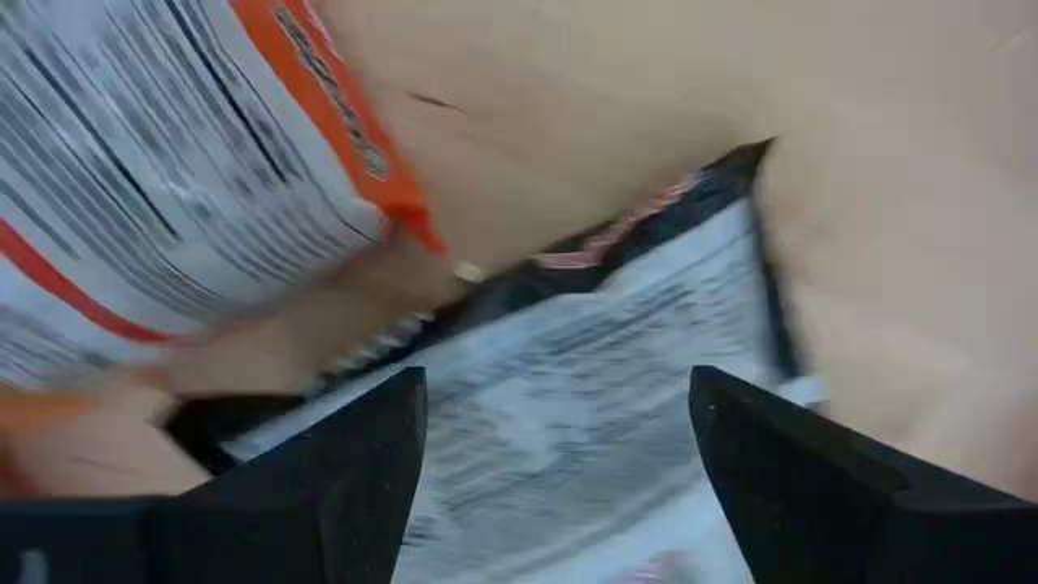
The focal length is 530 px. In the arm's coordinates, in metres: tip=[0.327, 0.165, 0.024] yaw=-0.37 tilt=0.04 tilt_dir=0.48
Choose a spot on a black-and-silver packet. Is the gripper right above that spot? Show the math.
Black-and-silver packet: pixel (600, 390)
Where the gripper would land: (556, 338)
Gap right in the picture ~ 0.012 m
Gap up in the picture ~ -0.016 m
Picture right, in the arm's axes = (cos(yaw), sin(yaw)) = (cos(-0.37), sin(-0.37)) = (0.932, -0.362)
Picture up, in the arm's axes = (-sin(yaw), cos(yaw)) = (0.362, 0.932)
Move = gap right * picture right + gap up * picture up = 0.012 * (0.932, -0.362) + (-0.016) * (0.362, 0.932) = (0.005, -0.019) m
New position = tip + move = (0.327, 0.165) + (0.005, -0.019) = (0.332, 0.146) m
Distance to move = sqrt(0.005**2 + (-0.019)**2) = 0.01965 m
Lined up (within 0.02 m)? 0.01965 < 0.02, so yes
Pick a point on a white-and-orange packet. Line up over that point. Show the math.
White-and-orange packet: pixel (179, 179)
Where the gripper would land: (556, 338)
Gap right in the picture ~ -0.071 m
Gap up in the picture ~ 0.042 m
Picture right, in the arm's axes = (cos(yaw), sin(yaw)) = (cos(-0.37), sin(-0.37)) = (0.932, -0.362)
Picture up, in the arm's axes = (-sin(yaw), cos(yaw)) = (0.362, 0.932)
Move = gap right * picture right + gap up * picture up = -0.071 * (0.932, -0.362) + 0.042 * (0.362, 0.932) = (-0.051, 0.065) m
New position = tip + move = (0.327, 0.165) + (-0.051, 0.065) = (0.276, 0.230) m
Distance to move = sqrt((-0.051)**2 + 0.065**2) = 0.083 m
Lined up already (within 0.02 m)? 0.083 >= 0.02, so no
